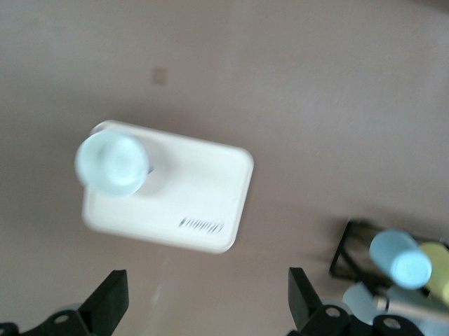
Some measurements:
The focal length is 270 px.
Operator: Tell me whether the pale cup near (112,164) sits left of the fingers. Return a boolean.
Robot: true
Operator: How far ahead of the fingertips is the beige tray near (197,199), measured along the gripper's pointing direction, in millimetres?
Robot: 379 mm more.
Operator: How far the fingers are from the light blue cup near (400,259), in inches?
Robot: Distance is 14.5 in.
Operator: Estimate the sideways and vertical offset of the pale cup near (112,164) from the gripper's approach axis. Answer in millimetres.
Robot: You'd move 204 mm left and 44 mm up.
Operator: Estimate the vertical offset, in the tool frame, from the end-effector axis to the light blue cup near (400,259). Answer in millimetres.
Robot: Shift 91 mm down.
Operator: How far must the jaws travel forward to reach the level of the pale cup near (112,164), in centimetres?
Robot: Around 34.7 cm to go.
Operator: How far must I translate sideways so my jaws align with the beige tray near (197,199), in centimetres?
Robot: Looks like 4.9 cm left.
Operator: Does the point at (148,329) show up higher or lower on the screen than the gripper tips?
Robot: In the photo, the point at (148,329) appears lower than the gripper tips.
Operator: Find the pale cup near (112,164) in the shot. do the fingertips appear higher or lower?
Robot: The fingertips are lower in the shot.
